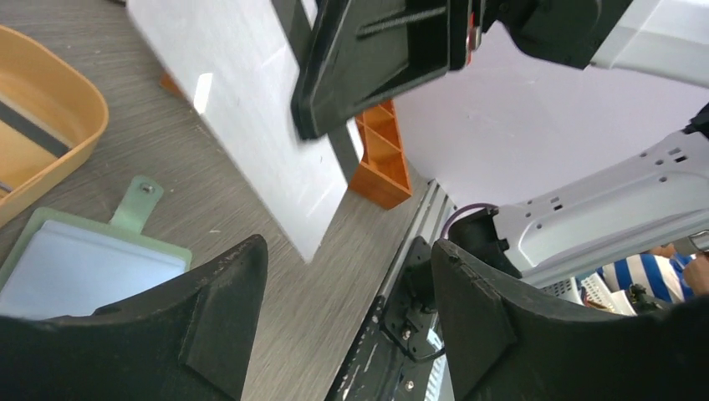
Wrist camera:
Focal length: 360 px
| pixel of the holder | (84, 251) |
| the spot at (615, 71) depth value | 561 millimeters |
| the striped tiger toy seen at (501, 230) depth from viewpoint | Not visible |
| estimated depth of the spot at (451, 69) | 149 millimeters |
